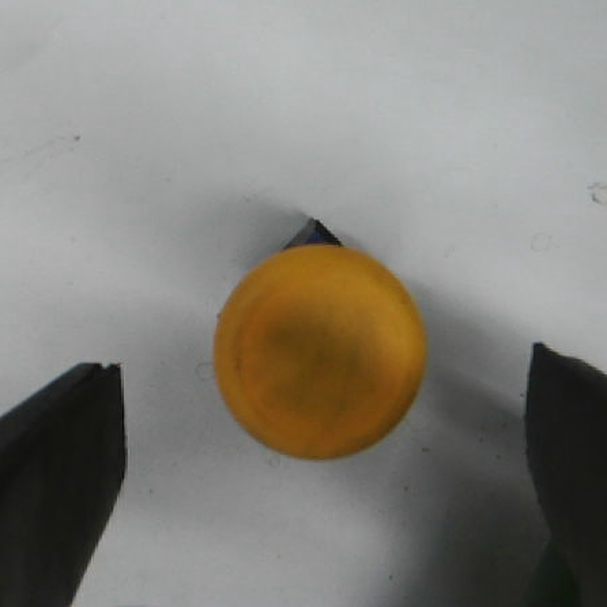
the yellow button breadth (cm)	3.8
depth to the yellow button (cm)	11.9
